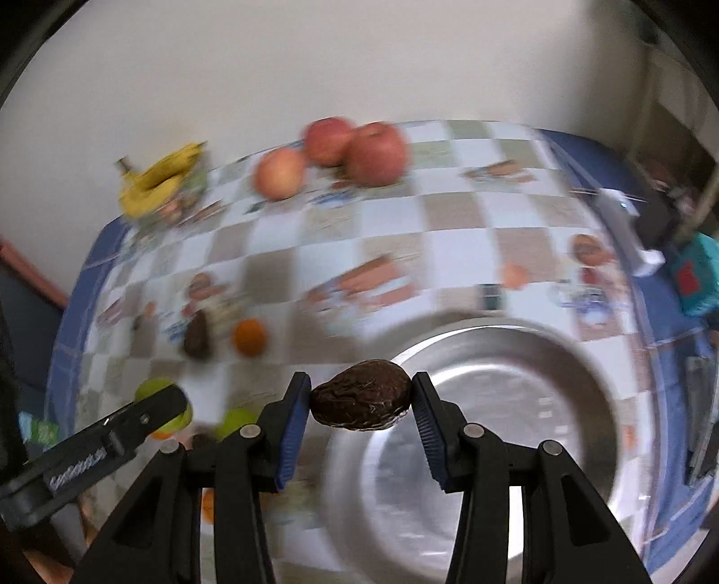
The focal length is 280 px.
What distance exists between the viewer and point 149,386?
0.15m

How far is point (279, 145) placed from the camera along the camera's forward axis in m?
0.41

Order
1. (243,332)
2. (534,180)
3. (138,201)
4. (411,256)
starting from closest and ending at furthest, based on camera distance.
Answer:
(243,332) < (411,256) < (534,180) < (138,201)

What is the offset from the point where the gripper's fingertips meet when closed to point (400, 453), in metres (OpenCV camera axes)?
(0.031, 0.072, 0.056)

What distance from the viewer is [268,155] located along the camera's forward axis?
11.68 inches

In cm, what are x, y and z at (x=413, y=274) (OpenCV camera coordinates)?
(4.9, -3.1, 24.3)

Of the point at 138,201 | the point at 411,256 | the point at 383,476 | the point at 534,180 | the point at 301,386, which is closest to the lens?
the point at 301,386

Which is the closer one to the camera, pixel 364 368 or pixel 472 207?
pixel 364 368

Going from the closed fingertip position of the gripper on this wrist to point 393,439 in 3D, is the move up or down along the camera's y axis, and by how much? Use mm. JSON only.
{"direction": "down", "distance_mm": 62}

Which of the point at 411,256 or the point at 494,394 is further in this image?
the point at 411,256

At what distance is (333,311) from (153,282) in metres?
0.30

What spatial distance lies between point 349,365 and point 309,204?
0.20 m

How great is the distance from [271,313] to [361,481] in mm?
173

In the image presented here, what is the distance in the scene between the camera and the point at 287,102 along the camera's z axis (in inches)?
13.23

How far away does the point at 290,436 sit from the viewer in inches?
3.11

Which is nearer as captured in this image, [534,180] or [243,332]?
[243,332]

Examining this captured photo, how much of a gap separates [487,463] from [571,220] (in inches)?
11.66

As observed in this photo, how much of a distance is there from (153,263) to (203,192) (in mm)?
153

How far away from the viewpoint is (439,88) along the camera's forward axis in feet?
1.00

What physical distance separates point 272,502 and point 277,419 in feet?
0.55

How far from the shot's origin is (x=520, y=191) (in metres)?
0.27

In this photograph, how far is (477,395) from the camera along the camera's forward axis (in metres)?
0.19

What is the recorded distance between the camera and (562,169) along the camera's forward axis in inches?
10.85

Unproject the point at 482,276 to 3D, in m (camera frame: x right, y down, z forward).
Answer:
(0.112, -0.029, 0.229)

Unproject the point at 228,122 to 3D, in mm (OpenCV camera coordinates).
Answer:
(-221, -318, 353)

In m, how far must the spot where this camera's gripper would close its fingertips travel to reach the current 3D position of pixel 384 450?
0.09

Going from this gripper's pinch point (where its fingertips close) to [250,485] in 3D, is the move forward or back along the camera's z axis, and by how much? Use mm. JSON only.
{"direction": "back", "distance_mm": 75}
